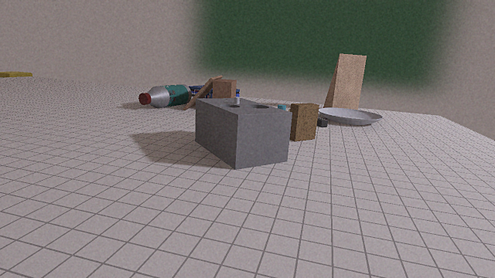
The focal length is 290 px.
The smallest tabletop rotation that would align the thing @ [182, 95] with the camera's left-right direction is 64°.
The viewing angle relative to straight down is 75°.
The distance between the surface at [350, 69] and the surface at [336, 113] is 0.146 m.
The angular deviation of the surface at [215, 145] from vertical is 0°.
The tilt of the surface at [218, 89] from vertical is 0°.
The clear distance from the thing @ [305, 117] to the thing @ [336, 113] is 0.166 m.
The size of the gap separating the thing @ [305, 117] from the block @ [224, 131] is 0.083 m.
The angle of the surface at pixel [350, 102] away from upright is 0°.
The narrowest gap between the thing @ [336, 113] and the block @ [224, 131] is 0.287 m.
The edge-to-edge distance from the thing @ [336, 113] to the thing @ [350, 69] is 0.024 m.
